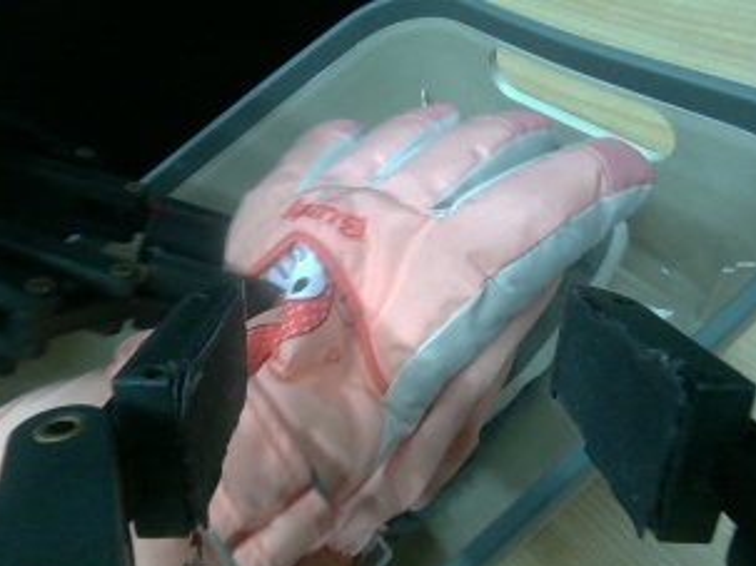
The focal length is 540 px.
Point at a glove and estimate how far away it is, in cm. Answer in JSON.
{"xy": [417, 225], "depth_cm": 14.4}
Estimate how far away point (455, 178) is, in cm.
15.1
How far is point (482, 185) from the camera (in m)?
0.148
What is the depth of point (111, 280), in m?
0.127
